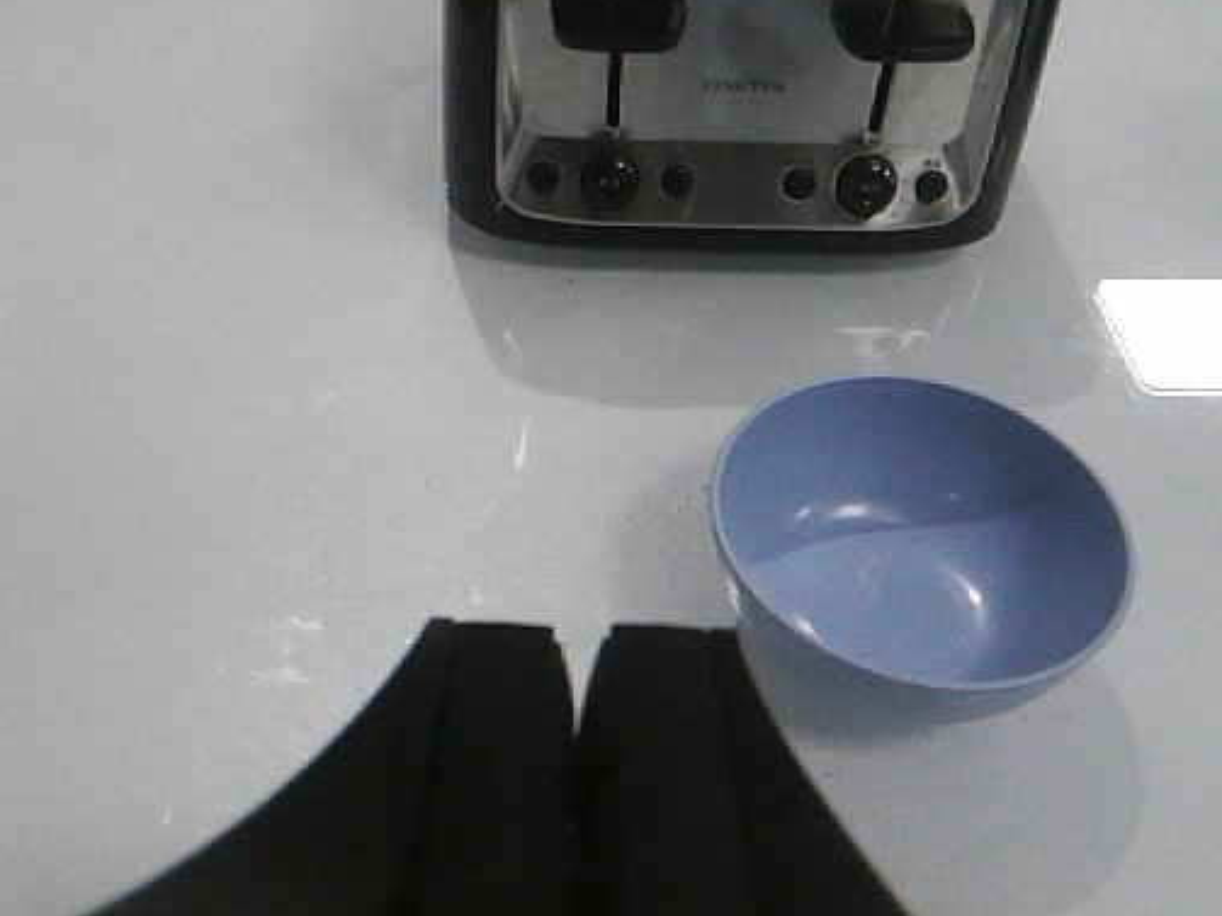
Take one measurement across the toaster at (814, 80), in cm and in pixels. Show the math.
True size ≈ 25.1 cm
Edge pixels: (445, 80), (1036, 80)
Size in the image = 1036 − 445 = 591 px
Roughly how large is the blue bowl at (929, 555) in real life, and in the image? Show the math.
True size ≈ 13.3 cm
Edge pixels: (711, 490), (1127, 602)
Size in the image = √((1127 − 711)² + (602 − 490)²) = 431 px
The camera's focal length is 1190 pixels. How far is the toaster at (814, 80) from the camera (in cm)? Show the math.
Distance from the camera = focal length × true size ÷ size in the image = 1190 × 25.1 ÷ 591 = 50.5 cm
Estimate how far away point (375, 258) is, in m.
0.568
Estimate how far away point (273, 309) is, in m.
0.540
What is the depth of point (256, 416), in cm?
49.3
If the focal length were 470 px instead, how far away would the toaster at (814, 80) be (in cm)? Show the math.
Distance from the camera = focal length × true size ÷ size in the image = 470 × 25.1 ÷ 591 = 20.0 cm
